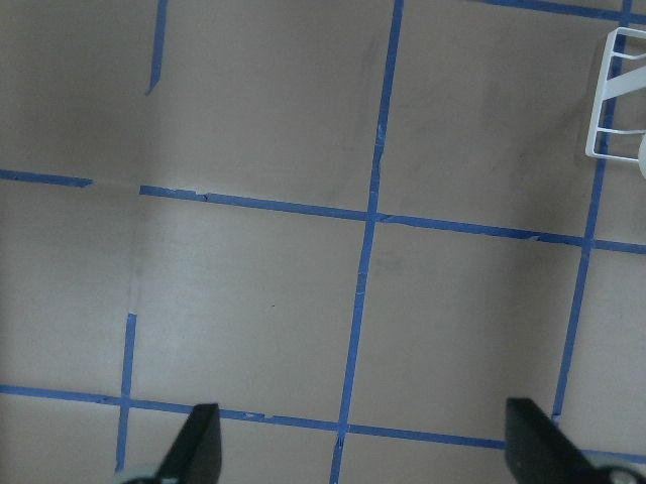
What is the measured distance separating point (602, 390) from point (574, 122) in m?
0.298

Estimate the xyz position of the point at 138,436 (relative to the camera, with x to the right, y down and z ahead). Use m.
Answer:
(-0.210, 0.219, 0.528)

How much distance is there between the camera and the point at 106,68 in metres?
0.490

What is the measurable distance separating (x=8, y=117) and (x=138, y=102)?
14.0cm

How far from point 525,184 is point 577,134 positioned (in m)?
0.075

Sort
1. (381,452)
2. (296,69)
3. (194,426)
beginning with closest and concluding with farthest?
(194,426)
(296,69)
(381,452)

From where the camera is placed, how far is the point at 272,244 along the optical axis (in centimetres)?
50.8

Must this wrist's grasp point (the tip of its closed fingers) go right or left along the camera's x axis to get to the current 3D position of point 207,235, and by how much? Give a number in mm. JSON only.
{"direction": "left", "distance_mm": 139}

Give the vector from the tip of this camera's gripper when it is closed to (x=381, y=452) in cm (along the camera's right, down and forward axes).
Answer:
(5.1, 18.0, 36.9)

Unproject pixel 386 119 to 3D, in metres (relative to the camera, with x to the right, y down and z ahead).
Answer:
(0.064, -0.130, 0.495)

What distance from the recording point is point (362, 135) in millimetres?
497

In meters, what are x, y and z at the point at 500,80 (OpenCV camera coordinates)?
(0.183, -0.170, 0.491)

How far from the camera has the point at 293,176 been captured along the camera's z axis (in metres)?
0.501

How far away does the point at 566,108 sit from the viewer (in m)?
0.494

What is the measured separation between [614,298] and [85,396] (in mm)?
595

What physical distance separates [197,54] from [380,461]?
19.15 inches

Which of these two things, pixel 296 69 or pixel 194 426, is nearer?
pixel 194 426

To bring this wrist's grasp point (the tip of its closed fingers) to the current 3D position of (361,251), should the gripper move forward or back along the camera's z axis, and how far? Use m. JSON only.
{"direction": "forward", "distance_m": 0.348}

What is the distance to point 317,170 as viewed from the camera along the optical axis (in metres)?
0.500

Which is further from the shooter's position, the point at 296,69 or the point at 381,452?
the point at 381,452

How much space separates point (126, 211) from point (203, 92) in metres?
0.151

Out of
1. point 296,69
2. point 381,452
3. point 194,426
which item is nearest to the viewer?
point 194,426

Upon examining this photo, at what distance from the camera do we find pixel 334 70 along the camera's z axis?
49.1cm

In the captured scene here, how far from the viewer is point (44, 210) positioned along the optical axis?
504mm

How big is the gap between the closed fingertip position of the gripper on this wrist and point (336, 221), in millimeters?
354

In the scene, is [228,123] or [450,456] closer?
[228,123]

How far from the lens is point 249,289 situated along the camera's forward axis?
0.512 metres
